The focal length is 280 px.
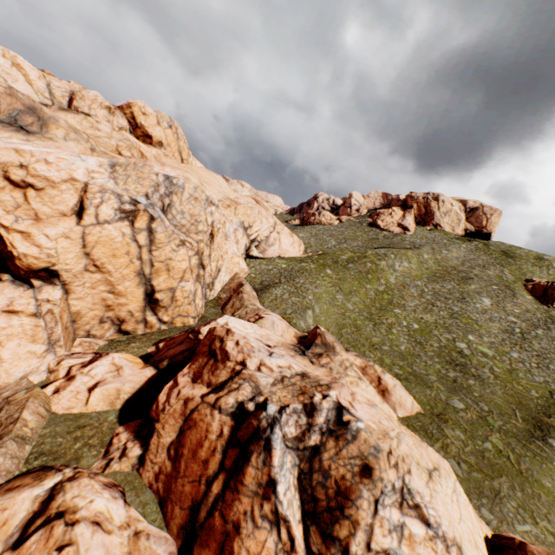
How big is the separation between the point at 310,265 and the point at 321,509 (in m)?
35.5

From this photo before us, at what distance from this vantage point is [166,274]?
2555cm

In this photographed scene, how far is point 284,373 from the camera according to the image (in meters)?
16.2

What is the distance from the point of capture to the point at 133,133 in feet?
140

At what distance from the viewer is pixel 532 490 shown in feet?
57.9

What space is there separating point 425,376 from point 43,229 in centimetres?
3558

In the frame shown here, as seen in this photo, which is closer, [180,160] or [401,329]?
[401,329]

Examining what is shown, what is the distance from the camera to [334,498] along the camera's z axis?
11.0 m

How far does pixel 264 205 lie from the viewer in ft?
161

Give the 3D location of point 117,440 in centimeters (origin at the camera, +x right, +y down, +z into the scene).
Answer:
(-884, 899, 1534)

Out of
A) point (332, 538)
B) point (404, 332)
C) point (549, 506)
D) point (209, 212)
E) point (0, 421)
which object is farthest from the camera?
point (404, 332)

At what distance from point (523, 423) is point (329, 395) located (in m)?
21.4

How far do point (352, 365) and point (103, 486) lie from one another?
19.1 m

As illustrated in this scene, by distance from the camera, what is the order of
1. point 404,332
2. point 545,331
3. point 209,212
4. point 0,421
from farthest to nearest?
point 545,331 > point 404,332 > point 209,212 > point 0,421

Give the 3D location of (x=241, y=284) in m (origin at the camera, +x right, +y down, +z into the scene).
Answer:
(-4.65, 0.95, 35.88)

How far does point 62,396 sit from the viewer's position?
17.1 meters

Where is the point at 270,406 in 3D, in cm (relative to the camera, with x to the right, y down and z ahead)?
(-36, 626, 1348)

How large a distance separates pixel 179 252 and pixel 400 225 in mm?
70701

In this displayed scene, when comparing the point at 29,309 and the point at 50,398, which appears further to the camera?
the point at 29,309

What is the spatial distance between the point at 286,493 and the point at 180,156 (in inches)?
2036

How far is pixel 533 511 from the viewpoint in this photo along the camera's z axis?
16375 mm

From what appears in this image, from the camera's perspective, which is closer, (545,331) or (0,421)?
(0,421)

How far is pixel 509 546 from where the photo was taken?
11.3 m
